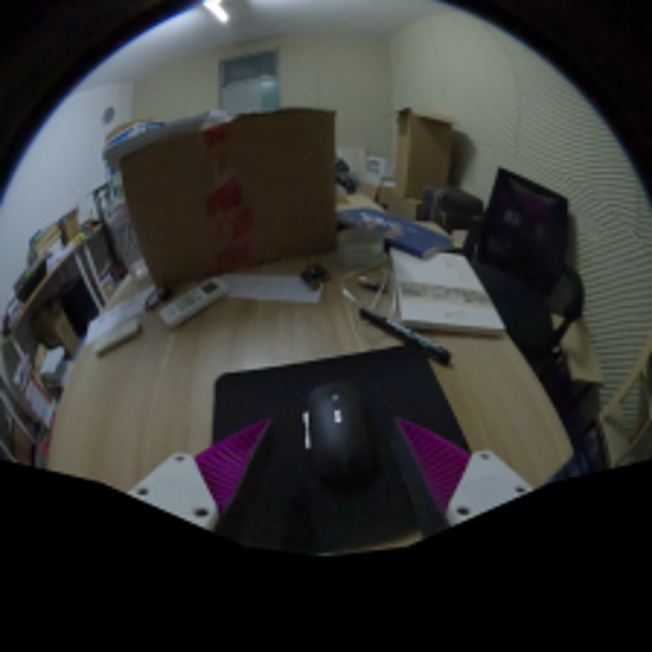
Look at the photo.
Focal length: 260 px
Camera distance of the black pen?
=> 13.2 inches.
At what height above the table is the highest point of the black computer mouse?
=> 1.7 inches.
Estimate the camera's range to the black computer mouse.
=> 8.0 inches.
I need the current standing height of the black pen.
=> 0.6 inches.
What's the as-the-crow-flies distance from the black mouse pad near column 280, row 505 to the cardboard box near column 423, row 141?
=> 85.9 inches.
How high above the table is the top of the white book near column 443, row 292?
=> 0.8 inches.
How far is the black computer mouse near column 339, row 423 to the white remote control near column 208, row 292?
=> 12.7 inches.
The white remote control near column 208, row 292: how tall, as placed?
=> 0.7 inches.
